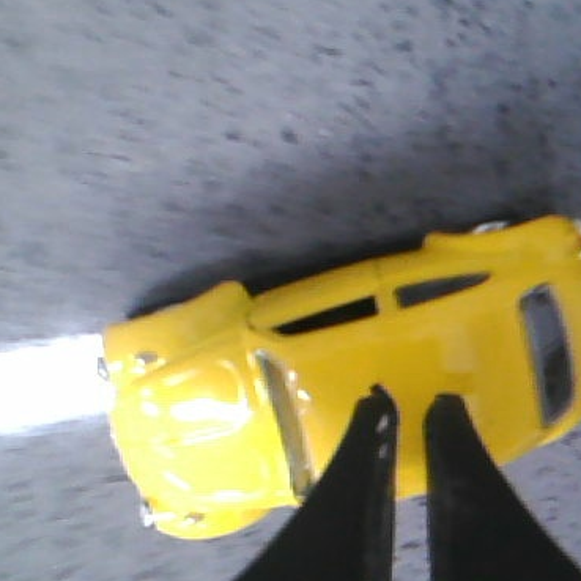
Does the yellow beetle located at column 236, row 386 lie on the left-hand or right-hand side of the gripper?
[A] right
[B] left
[B]
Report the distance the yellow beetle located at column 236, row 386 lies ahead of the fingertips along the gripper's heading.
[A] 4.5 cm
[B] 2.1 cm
[B]
